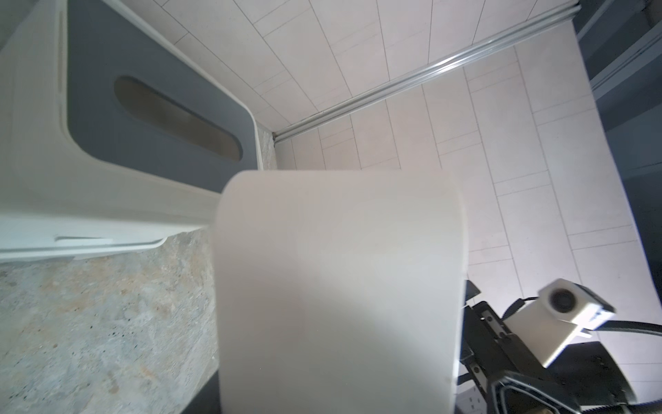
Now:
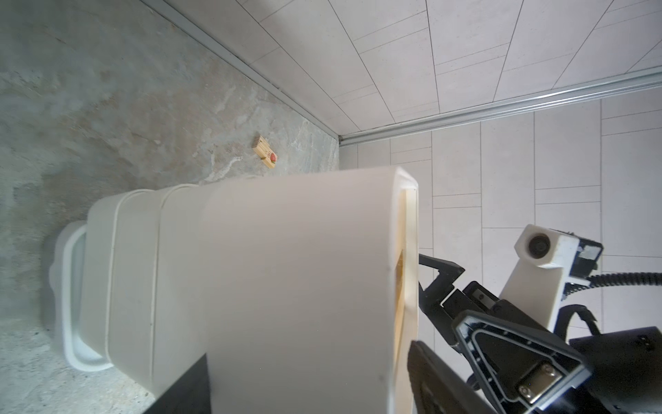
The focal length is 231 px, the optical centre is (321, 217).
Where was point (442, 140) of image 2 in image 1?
[361, 120]
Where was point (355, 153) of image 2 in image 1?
[291, 146]
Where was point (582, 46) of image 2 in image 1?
[430, 21]
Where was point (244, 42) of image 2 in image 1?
[153, 28]
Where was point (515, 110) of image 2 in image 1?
[408, 86]
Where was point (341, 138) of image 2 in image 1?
[275, 134]
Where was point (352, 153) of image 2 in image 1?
[288, 147]
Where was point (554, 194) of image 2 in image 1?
[451, 144]
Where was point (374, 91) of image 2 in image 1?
[289, 76]
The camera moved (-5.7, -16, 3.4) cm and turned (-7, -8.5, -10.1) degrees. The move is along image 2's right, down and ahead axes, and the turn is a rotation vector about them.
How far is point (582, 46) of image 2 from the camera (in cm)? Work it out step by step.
In image 1: (430, 21)
Lens distortion: small, but non-square pixels can throw off triangulation
Estimated depth ≈ 43.7 cm
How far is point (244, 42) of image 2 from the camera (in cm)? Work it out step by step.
In image 1: (153, 28)
Lens distortion: small, but non-square pixels can throw off triangulation
Estimated depth ≈ 41.8 cm
